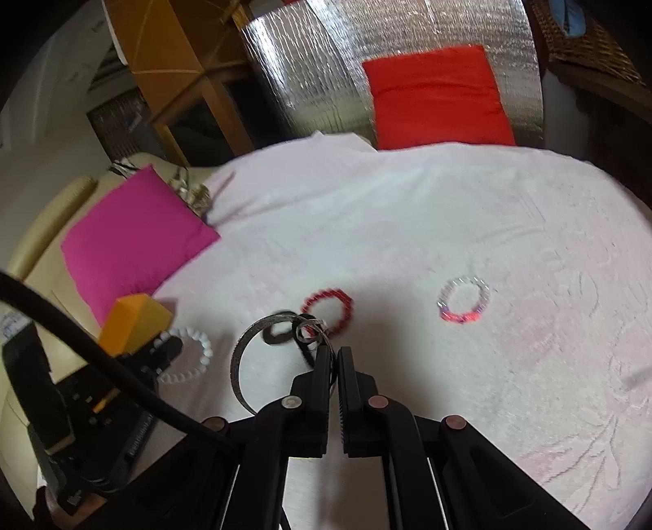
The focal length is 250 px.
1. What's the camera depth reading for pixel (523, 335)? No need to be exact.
17 cm
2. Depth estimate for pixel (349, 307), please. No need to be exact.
26 cm
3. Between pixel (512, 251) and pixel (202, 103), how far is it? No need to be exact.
100 cm
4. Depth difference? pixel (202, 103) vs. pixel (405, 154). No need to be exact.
17 cm
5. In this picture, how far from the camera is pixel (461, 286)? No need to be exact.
22 cm
